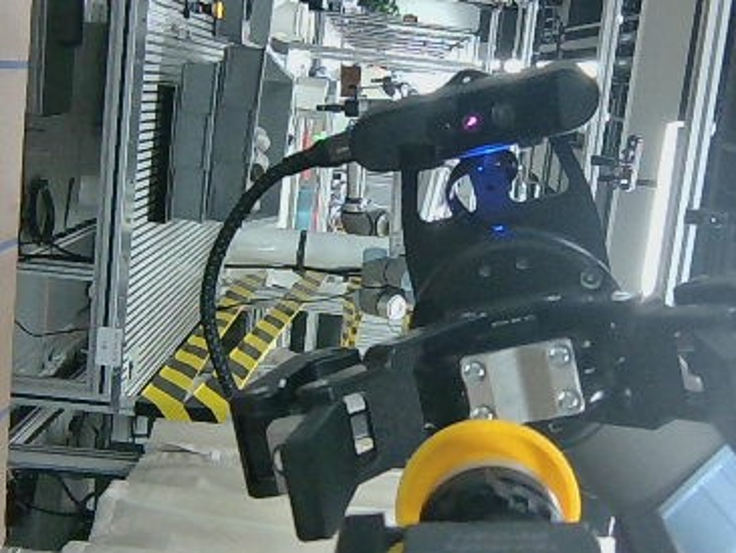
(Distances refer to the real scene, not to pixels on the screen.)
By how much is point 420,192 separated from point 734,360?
15.5 cm

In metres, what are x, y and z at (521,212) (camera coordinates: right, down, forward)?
(0.052, -0.021, 0.312)

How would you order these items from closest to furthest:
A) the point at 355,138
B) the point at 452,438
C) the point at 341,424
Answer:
the point at 452,438 → the point at 341,424 → the point at 355,138

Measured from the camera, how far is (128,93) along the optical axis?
1843 mm

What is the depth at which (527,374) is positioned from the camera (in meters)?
0.248

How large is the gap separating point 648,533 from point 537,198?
182 millimetres

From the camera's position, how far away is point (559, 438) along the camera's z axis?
284 millimetres

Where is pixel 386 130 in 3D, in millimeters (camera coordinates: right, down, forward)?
(6, -50, 316)

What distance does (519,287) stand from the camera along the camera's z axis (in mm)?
298

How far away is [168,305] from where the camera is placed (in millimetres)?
2324

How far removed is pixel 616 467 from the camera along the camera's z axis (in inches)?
16.97

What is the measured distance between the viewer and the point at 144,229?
6.624ft

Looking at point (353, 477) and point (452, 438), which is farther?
point (353, 477)

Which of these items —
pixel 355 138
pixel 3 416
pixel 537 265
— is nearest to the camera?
pixel 537 265

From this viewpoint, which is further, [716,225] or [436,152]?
[716,225]

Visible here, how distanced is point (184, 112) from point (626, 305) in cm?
191.8

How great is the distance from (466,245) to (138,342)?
1.841 meters

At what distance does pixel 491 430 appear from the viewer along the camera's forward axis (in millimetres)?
197

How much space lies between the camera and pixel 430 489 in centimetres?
19.0

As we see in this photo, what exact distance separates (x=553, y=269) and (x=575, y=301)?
0.114ft

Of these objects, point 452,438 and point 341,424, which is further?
point 341,424

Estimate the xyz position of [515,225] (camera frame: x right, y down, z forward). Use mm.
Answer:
(49, -17, 312)
